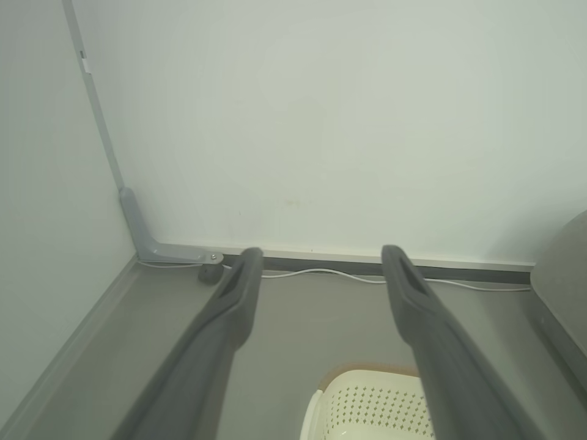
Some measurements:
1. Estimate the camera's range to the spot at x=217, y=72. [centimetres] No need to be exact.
That's 59 centimetres.
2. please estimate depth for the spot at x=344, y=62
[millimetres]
About 554 millimetres.
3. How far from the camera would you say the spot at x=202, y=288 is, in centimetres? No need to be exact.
The camera is 79 centimetres from the spot at x=202, y=288.
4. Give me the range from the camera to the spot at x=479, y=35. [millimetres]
It's 496 millimetres away.
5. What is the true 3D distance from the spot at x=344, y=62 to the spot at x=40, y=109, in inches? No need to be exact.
approx 20 inches
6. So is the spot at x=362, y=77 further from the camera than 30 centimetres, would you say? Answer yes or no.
Yes
